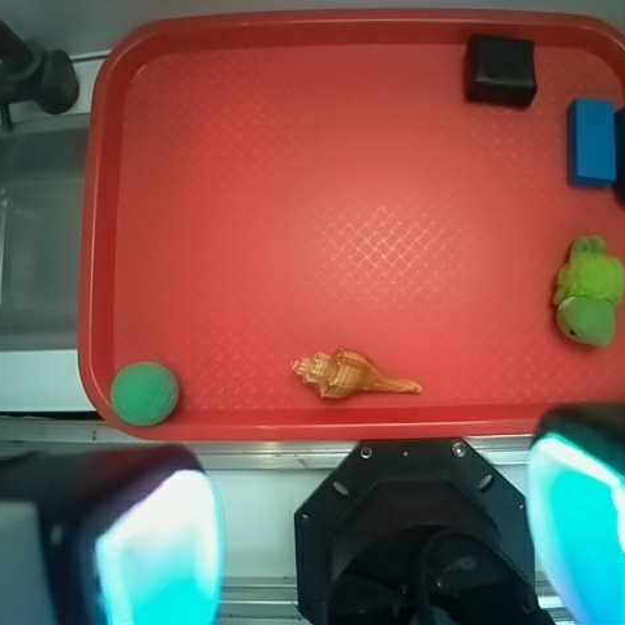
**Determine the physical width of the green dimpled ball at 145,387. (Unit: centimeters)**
It's about 3.8 centimeters across.

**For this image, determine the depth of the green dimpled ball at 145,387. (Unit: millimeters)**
Around 256 millimeters.

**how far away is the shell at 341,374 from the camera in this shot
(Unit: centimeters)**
Maybe 26.3 centimeters.

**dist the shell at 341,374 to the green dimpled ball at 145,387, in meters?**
approx 0.120 meters

